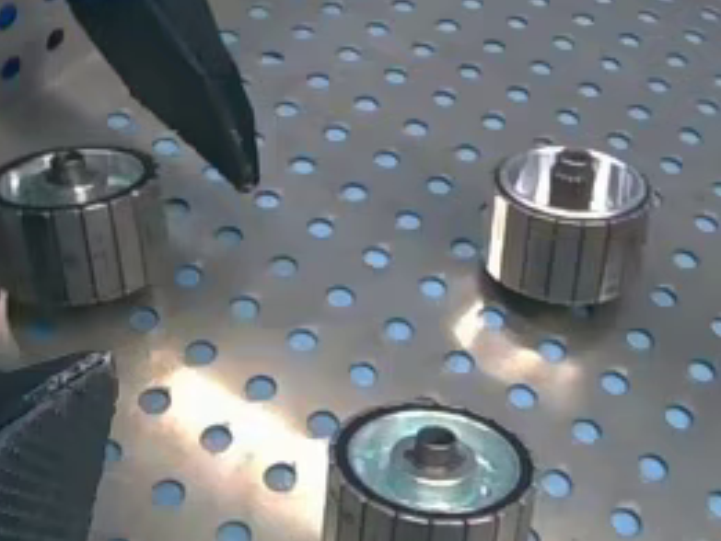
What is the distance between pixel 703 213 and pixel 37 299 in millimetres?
178

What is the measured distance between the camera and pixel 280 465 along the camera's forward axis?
0.229 meters

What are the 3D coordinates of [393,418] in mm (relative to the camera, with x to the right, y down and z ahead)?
(6, 29, 211)

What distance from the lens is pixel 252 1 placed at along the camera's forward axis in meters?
0.339

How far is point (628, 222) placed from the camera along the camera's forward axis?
0.817ft

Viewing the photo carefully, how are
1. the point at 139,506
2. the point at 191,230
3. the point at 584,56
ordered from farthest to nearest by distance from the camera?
the point at 584,56 → the point at 191,230 → the point at 139,506

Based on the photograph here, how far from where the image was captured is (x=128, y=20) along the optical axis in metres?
0.247

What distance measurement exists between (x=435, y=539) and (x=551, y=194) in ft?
0.340

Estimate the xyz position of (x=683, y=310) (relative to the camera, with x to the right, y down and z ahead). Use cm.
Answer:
(8.1, 1.0, 27.4)

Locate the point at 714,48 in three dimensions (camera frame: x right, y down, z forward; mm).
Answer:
(116, -73, 355)

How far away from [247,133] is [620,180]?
9.1 cm

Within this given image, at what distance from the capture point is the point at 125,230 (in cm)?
23.5

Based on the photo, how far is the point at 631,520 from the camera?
0.231 metres

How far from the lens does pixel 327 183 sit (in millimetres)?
288

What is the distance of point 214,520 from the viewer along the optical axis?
8.55 inches

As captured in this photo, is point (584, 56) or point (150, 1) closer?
point (150, 1)

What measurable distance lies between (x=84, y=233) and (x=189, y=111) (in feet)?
0.155

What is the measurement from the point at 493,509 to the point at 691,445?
0.078 metres

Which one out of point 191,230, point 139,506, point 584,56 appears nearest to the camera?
point 139,506

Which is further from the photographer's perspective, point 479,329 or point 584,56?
point 584,56

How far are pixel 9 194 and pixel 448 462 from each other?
111 millimetres

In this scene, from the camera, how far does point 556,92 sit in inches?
12.92
